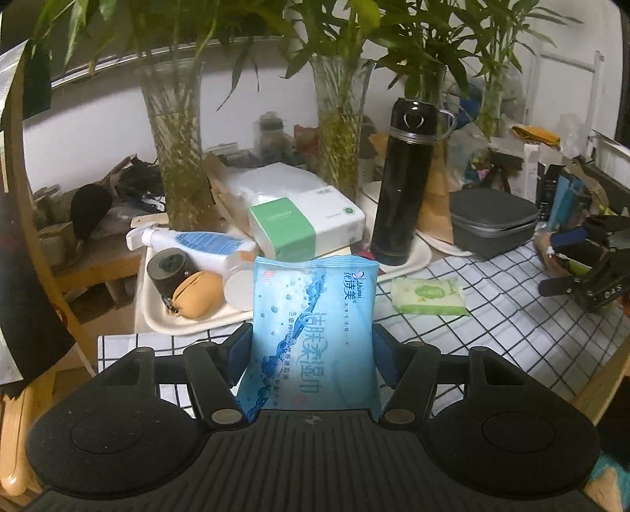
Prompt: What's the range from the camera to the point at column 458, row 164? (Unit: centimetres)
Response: 60.6

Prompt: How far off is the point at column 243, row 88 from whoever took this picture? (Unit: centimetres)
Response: 79.7

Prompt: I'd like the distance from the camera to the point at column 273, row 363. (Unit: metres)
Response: 0.129

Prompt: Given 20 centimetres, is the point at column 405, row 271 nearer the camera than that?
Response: no

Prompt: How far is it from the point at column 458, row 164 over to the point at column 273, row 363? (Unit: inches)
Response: 26.1

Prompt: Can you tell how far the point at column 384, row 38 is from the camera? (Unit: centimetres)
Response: 33.8

